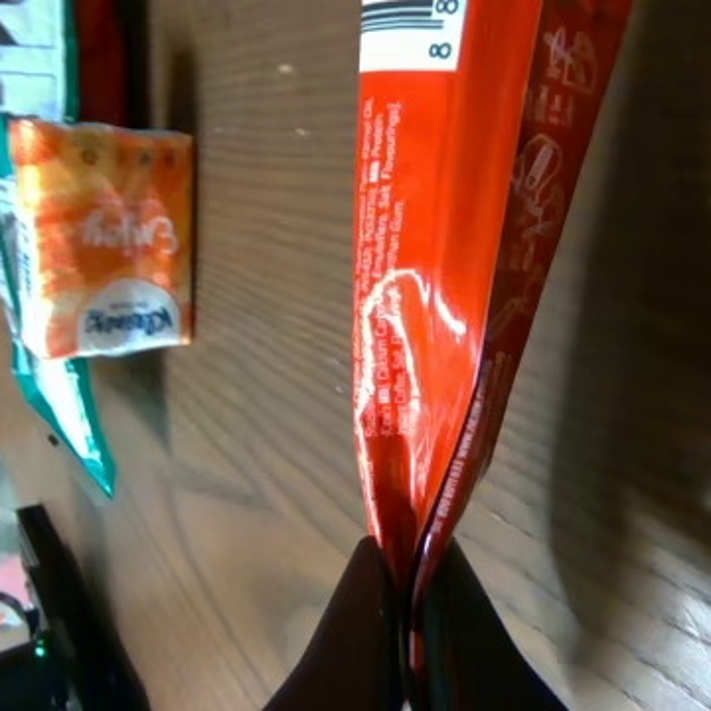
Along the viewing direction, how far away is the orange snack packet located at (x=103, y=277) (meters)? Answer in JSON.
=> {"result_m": 0.208}
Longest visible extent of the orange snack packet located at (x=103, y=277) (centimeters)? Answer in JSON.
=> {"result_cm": 7.3}
